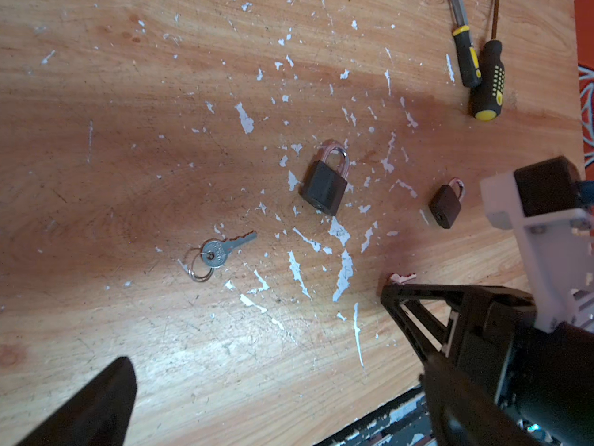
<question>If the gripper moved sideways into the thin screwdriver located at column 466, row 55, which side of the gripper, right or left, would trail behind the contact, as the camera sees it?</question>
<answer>Left.</answer>
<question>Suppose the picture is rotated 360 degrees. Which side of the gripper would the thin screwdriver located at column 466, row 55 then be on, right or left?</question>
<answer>Right.</answer>
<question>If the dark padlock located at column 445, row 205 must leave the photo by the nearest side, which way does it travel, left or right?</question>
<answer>Right.</answer>
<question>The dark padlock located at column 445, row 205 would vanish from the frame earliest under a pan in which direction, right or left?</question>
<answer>Left.</answer>
